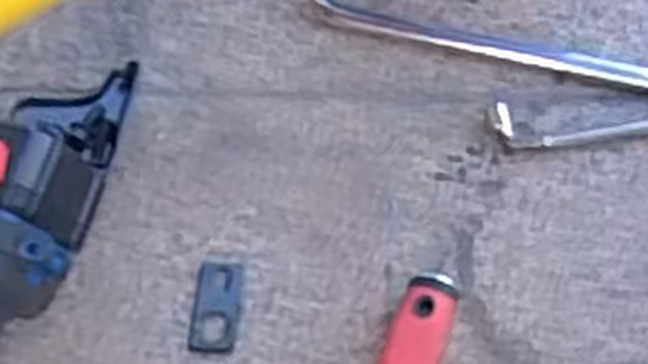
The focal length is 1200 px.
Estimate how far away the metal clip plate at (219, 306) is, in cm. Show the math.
Edges: (225, 260), (209, 353)
True span ≈ 5.1 cm
Span in the image = √((225 - 209)² + (353 - 260)²) = 94 px
Depth = focal length × true span / span in the image = 1200 × 5.1 / 94 = 65.1 cm
